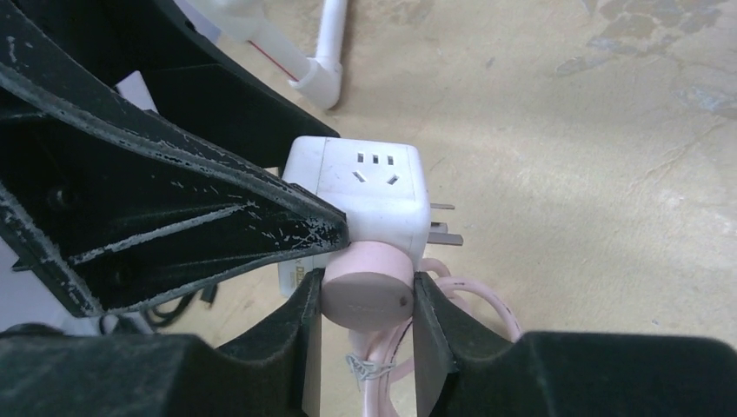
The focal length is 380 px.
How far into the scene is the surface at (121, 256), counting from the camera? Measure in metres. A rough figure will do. Looks like 0.12 metres.
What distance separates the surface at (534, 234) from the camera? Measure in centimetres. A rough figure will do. Around 24 centimetres.
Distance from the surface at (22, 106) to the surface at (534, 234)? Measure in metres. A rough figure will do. Around 0.24 metres.
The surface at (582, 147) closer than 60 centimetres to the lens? Yes
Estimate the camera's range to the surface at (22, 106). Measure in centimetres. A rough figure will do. That's 8 centimetres.
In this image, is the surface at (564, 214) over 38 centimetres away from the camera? No
